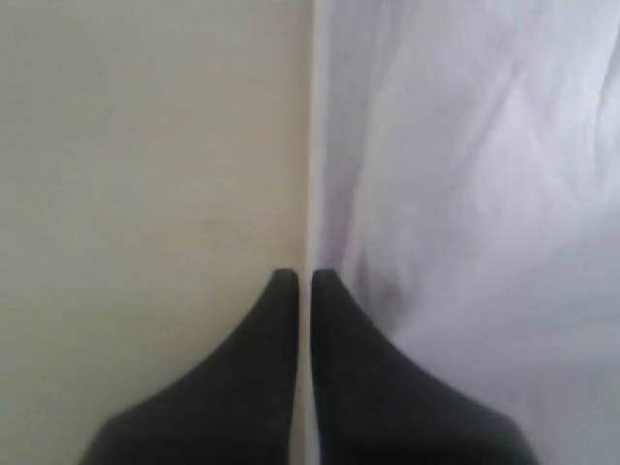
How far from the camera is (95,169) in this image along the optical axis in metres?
0.139

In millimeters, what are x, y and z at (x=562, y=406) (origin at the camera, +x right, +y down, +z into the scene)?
(74, 57, 140)

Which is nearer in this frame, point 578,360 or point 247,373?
point 247,373

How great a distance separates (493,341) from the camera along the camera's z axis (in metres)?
0.141

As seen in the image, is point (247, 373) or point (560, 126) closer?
point (247, 373)

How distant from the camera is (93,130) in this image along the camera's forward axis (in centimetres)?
14.0

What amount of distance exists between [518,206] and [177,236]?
0.335 ft

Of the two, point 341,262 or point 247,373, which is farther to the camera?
point 341,262

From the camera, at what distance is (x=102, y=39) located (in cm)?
14.4

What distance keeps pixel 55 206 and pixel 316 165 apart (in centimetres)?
7.5

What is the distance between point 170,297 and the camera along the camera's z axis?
0.139m

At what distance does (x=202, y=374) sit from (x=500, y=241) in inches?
4.05

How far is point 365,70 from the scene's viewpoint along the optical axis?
0.142m

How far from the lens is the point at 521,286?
14.3cm

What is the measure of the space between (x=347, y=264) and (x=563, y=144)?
0.076 m

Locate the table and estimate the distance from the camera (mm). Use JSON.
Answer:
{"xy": [145, 146], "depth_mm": 143}

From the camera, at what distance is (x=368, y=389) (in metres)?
0.066

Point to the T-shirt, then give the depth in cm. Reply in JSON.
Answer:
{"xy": [465, 193], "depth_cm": 14.2}

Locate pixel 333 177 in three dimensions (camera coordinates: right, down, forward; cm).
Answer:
(0.8, -1.0, 14.3)
